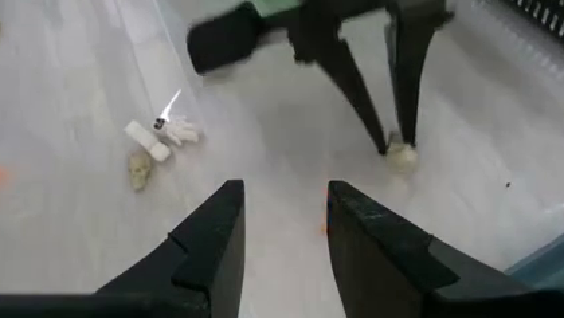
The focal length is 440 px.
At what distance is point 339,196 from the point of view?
9.8cm

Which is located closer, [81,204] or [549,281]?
[549,281]

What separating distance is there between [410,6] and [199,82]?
0.170 m

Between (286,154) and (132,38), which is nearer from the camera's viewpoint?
(286,154)

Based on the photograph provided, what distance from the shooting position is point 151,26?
0.355 metres

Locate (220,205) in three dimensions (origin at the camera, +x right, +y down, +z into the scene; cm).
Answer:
(-1.3, 0.9, 8.9)

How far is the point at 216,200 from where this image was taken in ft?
0.300

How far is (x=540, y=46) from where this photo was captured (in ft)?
0.957

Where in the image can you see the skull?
[404,154]

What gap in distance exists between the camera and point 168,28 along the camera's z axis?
35.1cm

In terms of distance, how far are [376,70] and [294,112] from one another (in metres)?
0.064

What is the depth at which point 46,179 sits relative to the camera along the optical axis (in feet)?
0.986

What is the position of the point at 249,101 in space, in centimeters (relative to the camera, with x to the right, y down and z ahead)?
(-2.4, -4.1, 30.6)

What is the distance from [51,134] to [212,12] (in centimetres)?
15.9

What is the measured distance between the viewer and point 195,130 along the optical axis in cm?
29.4

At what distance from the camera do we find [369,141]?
0.913 feet

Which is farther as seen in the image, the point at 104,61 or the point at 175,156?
the point at 104,61
